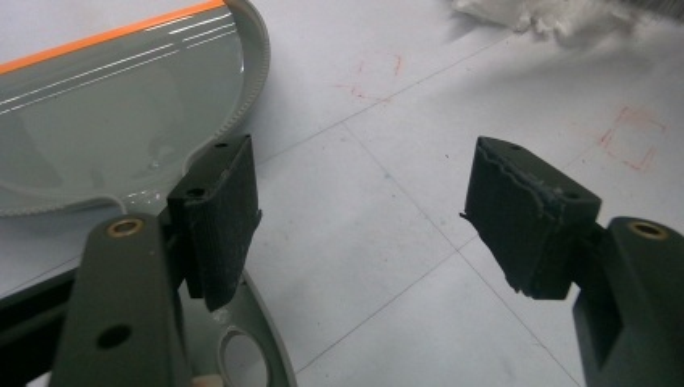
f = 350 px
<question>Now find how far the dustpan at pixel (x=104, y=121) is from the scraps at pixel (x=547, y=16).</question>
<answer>Close to 30.3 cm.</answer>
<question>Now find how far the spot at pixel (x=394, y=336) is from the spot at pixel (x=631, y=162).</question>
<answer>Close to 16.6 cm.</answer>
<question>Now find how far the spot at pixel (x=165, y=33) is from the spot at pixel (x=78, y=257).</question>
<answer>Close to 15.0 cm.</answer>
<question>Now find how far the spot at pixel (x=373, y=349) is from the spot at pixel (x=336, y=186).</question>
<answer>Close to 7.8 cm.</answer>
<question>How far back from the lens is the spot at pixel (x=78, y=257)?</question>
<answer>Estimated at 15.2 cm.</answer>
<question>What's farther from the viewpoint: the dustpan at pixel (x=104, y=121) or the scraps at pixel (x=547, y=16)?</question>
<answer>It would be the scraps.</answer>
